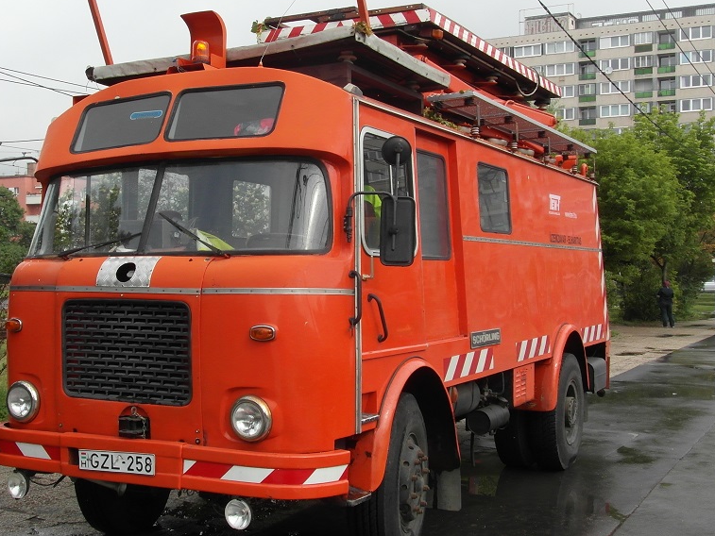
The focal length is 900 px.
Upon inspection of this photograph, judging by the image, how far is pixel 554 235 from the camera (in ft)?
29.1

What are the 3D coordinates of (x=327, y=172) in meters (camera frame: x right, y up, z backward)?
(-0.17, 0.54, -5.07)

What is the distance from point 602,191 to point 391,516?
23074mm

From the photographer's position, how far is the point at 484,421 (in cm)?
705

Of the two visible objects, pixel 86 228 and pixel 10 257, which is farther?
pixel 10 257

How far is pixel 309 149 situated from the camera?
4972 millimetres

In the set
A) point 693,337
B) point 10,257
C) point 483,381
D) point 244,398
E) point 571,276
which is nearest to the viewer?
point 244,398

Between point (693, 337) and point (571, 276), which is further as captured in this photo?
point (693, 337)

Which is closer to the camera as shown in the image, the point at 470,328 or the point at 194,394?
the point at 194,394

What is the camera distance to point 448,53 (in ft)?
25.7

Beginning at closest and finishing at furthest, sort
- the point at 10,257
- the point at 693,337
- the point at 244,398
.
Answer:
the point at 244,398 < the point at 10,257 < the point at 693,337

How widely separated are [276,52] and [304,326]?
6.43 ft

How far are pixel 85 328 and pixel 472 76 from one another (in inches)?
198

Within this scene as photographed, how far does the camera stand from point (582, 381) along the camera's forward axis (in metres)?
9.52

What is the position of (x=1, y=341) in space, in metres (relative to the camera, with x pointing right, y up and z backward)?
(-4.35, -0.90, -10.81)

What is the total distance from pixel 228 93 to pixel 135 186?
2.58 feet

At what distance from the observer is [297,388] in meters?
4.64

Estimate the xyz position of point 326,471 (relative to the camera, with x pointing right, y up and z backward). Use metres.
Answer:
(-0.16, -1.04, -4.66)

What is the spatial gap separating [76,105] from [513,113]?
11.4ft

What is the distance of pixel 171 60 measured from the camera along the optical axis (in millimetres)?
6108

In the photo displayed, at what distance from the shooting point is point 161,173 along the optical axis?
5240 mm

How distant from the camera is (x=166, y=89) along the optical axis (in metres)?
5.40

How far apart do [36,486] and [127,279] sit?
3810mm
